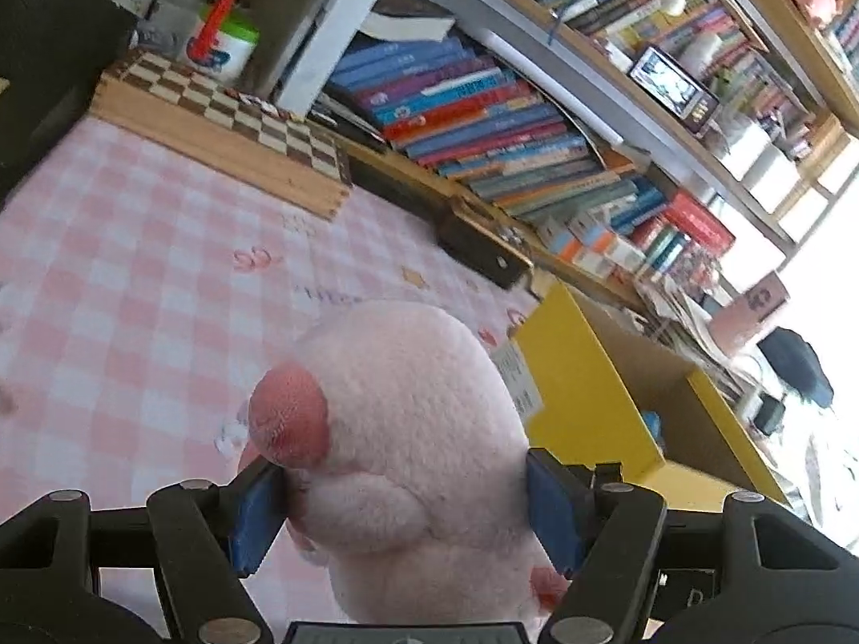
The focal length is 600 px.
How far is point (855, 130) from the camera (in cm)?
89.8
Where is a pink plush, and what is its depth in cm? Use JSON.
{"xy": [417, 425], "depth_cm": 12.5}
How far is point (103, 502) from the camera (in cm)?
24.8
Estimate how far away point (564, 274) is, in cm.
95.6
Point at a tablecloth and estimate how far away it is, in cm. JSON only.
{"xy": [105, 282], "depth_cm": 35.9}
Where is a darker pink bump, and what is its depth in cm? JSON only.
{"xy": [289, 420], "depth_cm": 11.8}
